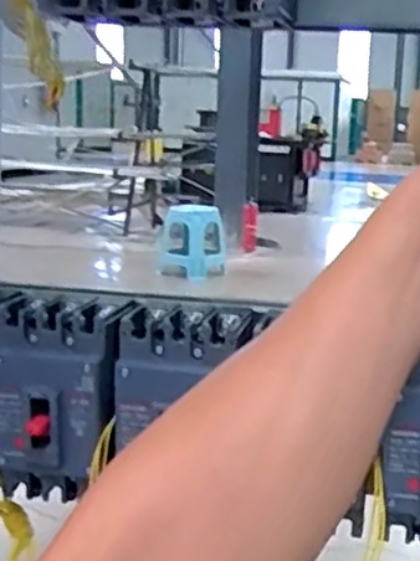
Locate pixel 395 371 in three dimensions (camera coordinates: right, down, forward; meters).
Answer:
(0.087, 0.043, 0.345)

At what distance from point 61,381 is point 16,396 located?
0.107 ft

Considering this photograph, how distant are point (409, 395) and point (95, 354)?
19.7 cm

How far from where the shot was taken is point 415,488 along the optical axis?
44.7cm

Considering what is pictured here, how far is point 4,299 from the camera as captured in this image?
52.8 centimetres

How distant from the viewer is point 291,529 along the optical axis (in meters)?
0.312

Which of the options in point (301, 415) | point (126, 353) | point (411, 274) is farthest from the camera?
point (126, 353)

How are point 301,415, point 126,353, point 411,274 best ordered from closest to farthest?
point 301,415 → point 411,274 → point 126,353

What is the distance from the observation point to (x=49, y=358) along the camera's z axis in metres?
0.488

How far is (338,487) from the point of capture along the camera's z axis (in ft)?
1.068

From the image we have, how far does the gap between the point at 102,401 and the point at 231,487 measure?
0.203m

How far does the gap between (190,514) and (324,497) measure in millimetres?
62

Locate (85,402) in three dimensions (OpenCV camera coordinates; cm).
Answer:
(-7.8, 7.8, 49.1)

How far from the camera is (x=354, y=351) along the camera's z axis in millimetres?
338

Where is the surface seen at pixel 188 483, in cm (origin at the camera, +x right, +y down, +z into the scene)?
(-0.8, 8.1, 30.3)

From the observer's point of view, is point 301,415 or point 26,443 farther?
point 26,443

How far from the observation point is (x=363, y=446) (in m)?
0.331

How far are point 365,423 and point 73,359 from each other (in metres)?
0.216

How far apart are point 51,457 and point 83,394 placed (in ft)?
0.154

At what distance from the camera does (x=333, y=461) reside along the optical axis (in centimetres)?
32.1

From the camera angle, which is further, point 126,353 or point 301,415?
point 126,353

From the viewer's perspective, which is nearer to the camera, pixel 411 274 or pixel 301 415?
pixel 301 415

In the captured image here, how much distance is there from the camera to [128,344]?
48.2cm
